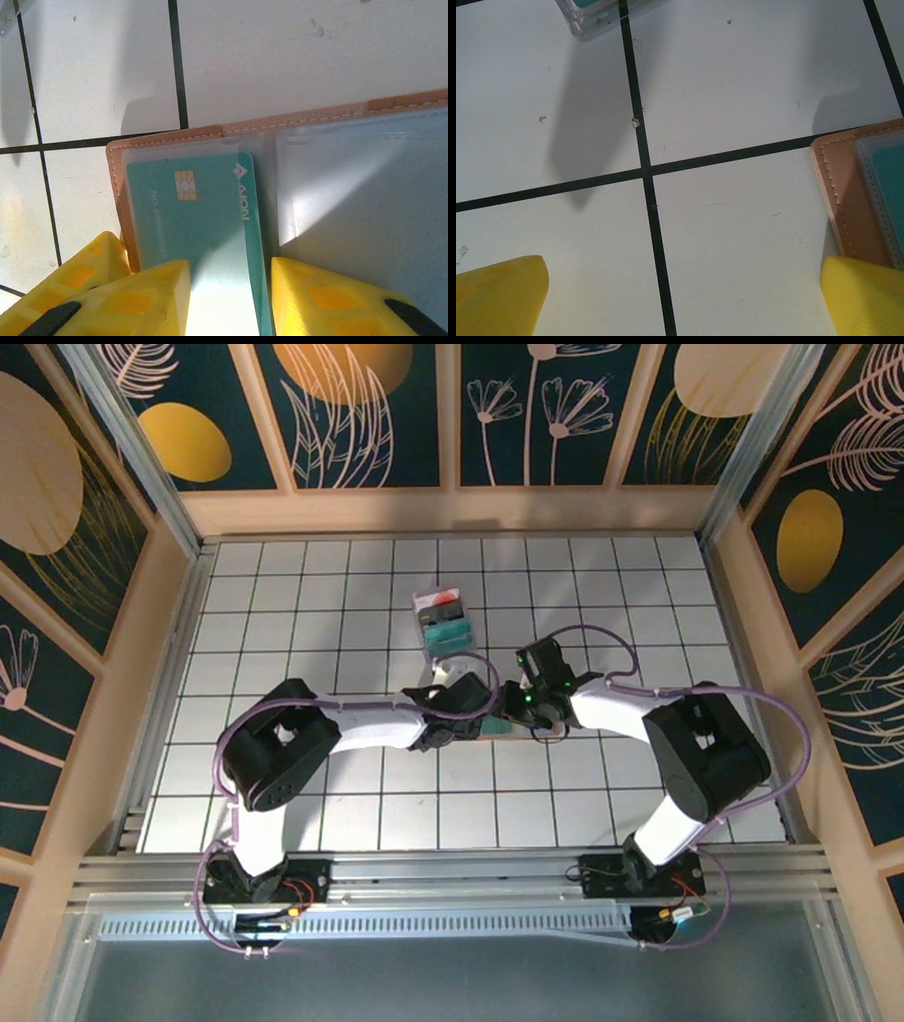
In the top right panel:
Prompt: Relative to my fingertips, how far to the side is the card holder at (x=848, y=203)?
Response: right 58 mm

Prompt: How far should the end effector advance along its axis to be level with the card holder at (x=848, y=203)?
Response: 13 mm

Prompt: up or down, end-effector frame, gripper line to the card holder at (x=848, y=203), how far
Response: up 19 mm

